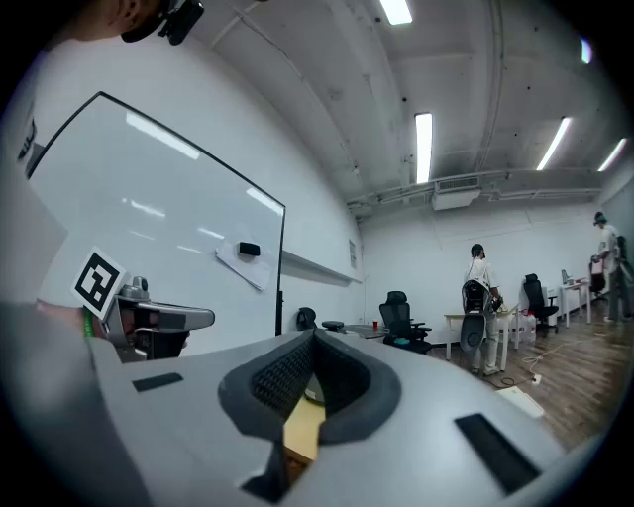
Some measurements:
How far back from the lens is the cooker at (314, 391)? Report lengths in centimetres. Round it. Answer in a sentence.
The cooker at (314, 391) has a depth from the camera of 41 cm.
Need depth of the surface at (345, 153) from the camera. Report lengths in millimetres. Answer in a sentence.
The surface at (345, 153) has a depth from the camera of 1929 mm.
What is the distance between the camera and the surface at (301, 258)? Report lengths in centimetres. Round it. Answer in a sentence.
The surface at (301, 258) has a depth from the camera of 137 cm.
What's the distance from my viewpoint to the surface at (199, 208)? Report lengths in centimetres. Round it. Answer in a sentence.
In this image, the depth of the surface at (199, 208) is roughly 49 cm.
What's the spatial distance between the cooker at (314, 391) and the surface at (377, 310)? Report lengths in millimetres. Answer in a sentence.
The segment joining the cooker at (314, 391) and the surface at (377, 310) has a length of 2871 mm.
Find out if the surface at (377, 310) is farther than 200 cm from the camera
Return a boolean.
true
